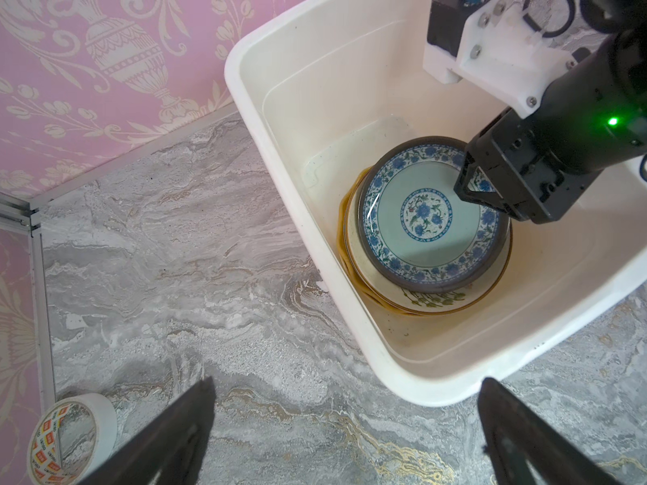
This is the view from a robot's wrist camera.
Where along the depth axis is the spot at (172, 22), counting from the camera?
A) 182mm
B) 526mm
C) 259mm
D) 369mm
D
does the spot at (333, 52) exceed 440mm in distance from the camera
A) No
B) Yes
A
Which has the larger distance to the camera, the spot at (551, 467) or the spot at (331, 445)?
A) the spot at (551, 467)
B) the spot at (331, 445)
B
